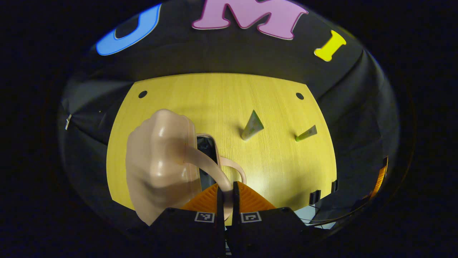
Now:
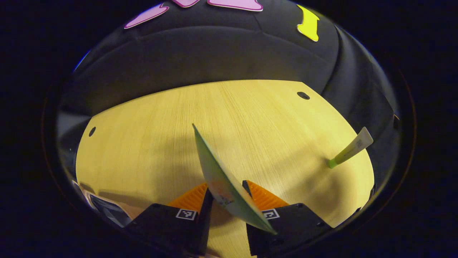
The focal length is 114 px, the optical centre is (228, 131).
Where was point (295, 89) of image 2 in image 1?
[296, 89]
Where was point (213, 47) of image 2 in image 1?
[250, 54]
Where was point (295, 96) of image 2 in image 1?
[293, 95]
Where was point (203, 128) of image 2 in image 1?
[235, 103]
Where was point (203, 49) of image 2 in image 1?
[243, 54]
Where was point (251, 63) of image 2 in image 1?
[271, 67]
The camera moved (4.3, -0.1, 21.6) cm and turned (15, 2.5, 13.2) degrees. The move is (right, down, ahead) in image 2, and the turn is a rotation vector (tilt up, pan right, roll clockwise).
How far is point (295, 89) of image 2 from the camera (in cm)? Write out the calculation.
Same point in image 1: (296, 89)
Lens distortion: too large to triangulate
Estimated depth ≈ 37.1 cm
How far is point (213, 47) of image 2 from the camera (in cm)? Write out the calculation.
Same point in image 1: (250, 54)
Lens distortion: too large to triangulate
Estimated depth ≈ 23.1 cm
